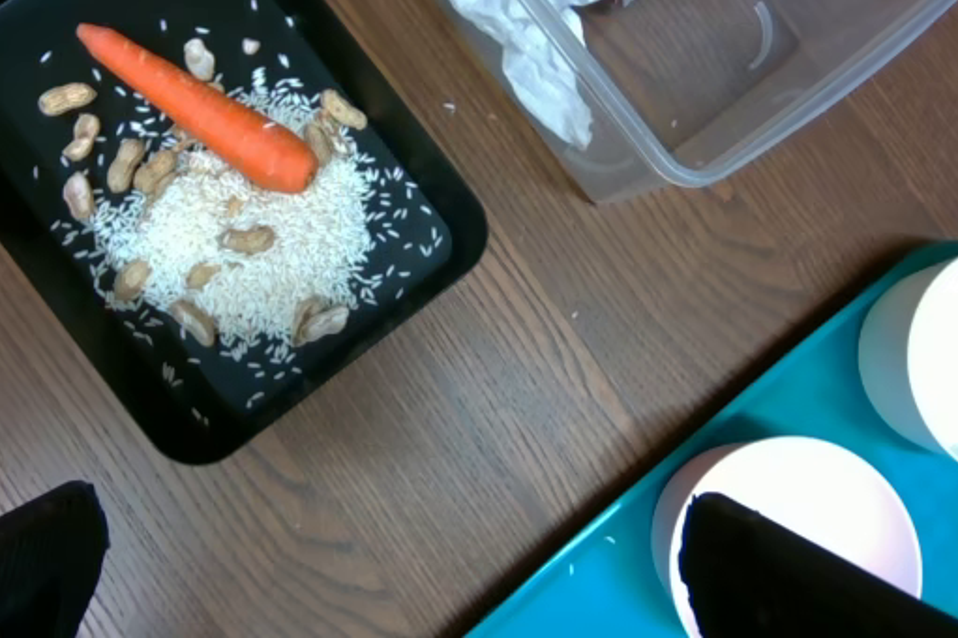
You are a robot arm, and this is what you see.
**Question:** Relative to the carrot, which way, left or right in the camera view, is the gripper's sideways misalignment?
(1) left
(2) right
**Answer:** (2) right

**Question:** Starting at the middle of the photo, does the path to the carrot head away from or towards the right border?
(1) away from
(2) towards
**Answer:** (1) away from

